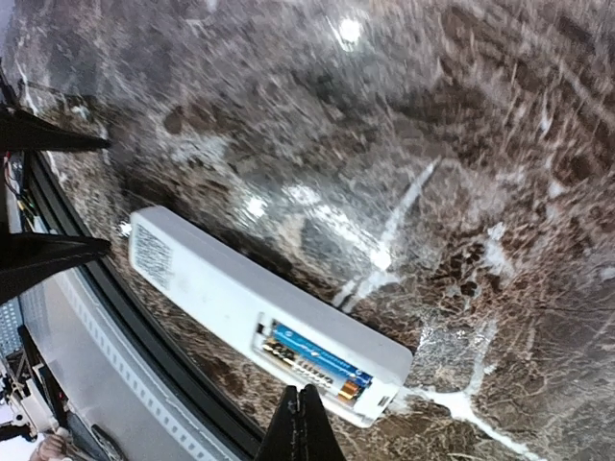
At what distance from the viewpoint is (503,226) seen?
9.4 cm

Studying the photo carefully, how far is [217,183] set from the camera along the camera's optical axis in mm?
149

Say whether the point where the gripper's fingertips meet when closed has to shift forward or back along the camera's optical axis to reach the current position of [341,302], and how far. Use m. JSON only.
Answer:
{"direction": "forward", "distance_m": 0.038}

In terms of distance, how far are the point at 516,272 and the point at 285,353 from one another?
93 mm

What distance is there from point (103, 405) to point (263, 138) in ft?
1.409

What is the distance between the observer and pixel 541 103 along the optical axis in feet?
0.256

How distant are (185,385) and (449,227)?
20.4 cm

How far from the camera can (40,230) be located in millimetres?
294

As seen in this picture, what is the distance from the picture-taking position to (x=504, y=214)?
0.304ft

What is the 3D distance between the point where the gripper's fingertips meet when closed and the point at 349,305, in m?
0.047

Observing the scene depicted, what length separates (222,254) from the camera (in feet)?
0.468

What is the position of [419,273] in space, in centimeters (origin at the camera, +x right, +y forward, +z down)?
(4.4, 11.2, 1.5)

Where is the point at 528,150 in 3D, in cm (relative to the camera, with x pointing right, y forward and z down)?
(7.2, 8.4, -2.5)

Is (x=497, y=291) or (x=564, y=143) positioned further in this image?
(x=497, y=291)

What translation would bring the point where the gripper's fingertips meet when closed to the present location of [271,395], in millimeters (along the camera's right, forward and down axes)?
(-15, 74, 40)

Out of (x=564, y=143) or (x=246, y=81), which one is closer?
(x=564, y=143)

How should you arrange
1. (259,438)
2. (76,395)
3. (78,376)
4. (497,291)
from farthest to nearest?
(76,395), (78,376), (259,438), (497,291)

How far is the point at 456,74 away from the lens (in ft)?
0.293

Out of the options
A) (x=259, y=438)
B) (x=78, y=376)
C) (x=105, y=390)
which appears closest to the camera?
(x=259, y=438)

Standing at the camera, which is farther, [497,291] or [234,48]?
[234,48]

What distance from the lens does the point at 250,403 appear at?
18.0cm

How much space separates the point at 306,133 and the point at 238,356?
0.407 ft

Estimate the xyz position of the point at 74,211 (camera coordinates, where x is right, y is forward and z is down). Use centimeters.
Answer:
(-19.5, 24.1, -1.7)

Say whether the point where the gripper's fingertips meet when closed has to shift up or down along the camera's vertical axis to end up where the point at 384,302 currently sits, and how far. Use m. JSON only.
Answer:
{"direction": "up", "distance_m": 0.025}

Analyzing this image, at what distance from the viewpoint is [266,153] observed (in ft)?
0.432

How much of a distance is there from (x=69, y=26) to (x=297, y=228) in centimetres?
26.9

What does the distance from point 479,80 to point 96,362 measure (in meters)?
0.405
